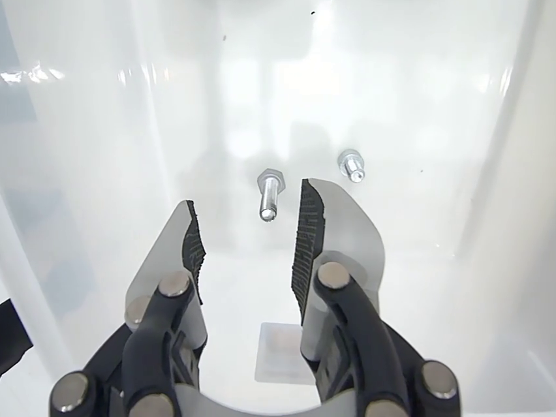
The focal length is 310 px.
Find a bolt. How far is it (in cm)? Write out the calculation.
Pixel: (270, 182)
Edge pixels: (270, 168), (274, 219)
Span in pixels = sqrt((274 - 270)**2 + (219 - 168)**2) = 51 px
Physical span ~ 2.8 cm
Depth = focal length * physical span / span in pixels = 310 * 2.8 / 51 = 17.0 cm
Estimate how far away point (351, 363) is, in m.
0.069
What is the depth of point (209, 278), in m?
0.210
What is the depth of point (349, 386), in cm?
6.8
